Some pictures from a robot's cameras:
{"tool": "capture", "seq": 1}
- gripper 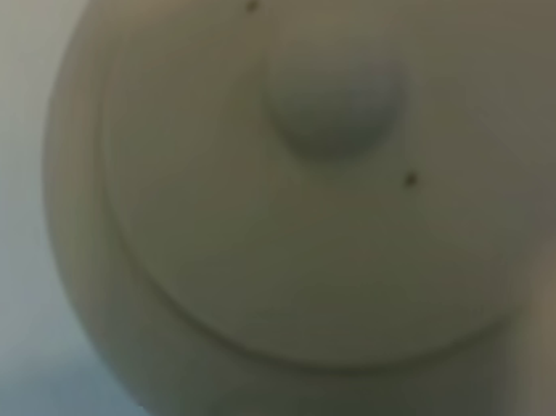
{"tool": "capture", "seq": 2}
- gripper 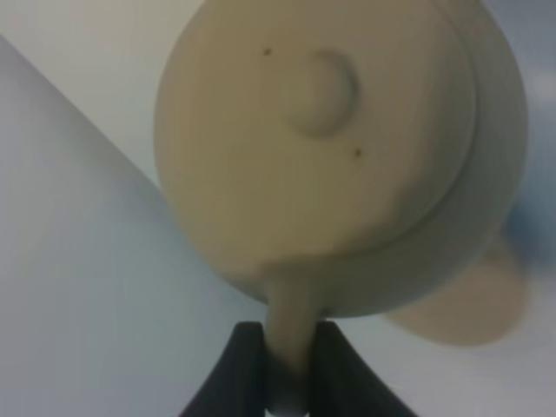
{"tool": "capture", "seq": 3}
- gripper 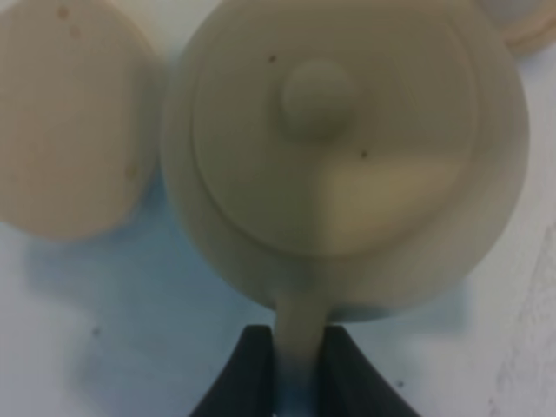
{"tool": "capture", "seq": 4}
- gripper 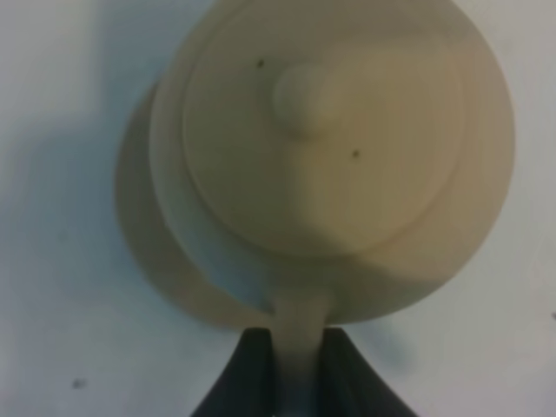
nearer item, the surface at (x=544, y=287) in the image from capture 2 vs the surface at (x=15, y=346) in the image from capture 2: The surface at (x=544, y=287) in the image from capture 2
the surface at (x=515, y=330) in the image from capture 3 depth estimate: 20.2 centimetres
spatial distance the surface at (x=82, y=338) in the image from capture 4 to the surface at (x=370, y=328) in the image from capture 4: 10.6 centimetres
